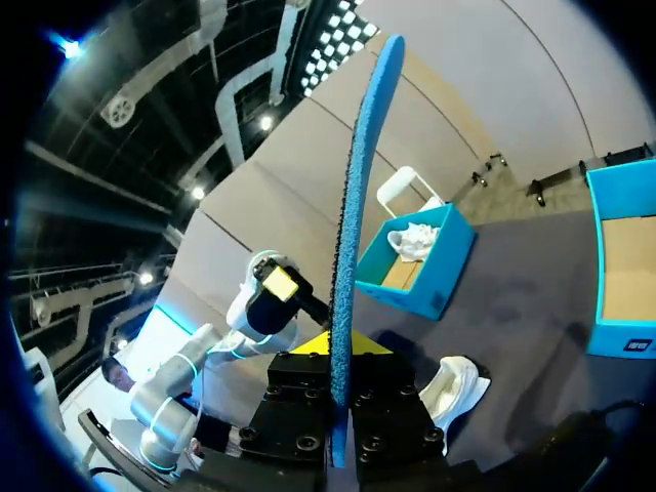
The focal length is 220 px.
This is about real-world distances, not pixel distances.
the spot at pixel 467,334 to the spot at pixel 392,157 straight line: 73.9 in
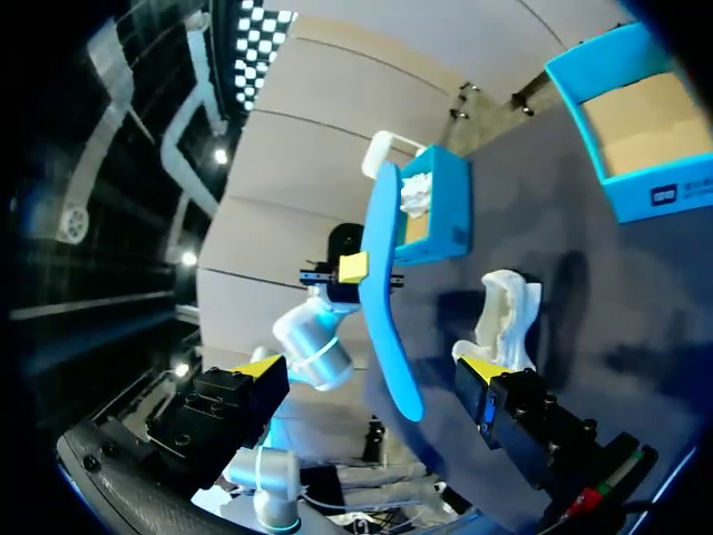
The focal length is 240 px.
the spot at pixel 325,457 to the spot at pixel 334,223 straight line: 96.9 in
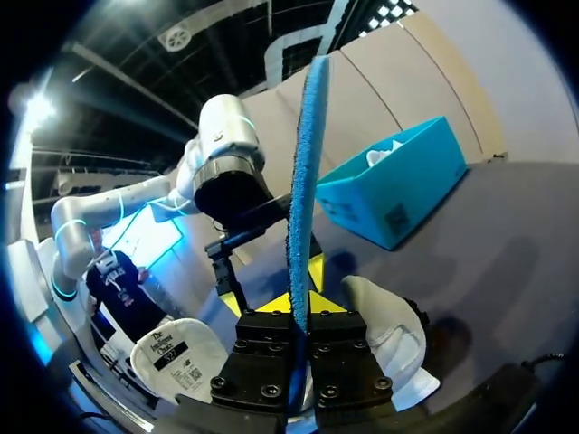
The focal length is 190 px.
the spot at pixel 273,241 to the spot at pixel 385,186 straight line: 59.1 in
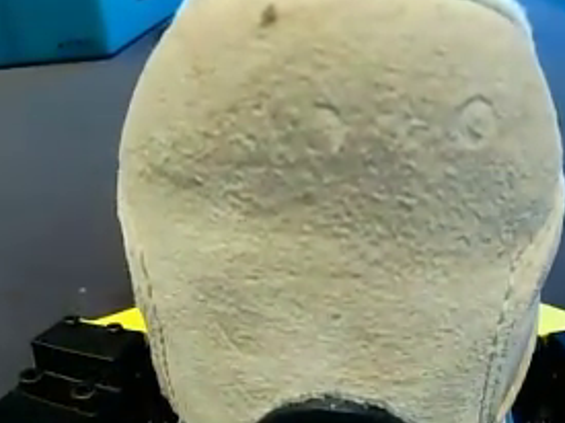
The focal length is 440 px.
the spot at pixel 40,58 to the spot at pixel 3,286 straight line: 14.0 in
